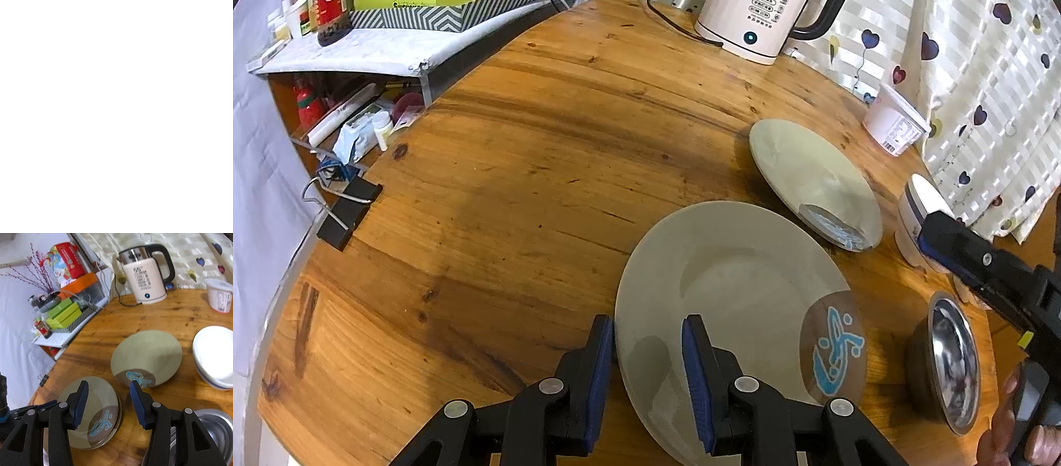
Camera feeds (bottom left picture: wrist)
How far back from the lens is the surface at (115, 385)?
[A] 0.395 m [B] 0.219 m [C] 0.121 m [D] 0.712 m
B
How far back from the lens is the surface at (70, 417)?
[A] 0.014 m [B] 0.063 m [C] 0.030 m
B
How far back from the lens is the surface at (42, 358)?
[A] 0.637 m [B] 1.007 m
B
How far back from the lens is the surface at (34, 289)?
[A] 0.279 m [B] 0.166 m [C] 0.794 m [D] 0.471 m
C
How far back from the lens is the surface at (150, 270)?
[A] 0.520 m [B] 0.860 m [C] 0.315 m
C
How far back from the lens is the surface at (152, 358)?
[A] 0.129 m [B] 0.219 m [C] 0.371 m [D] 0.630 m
B
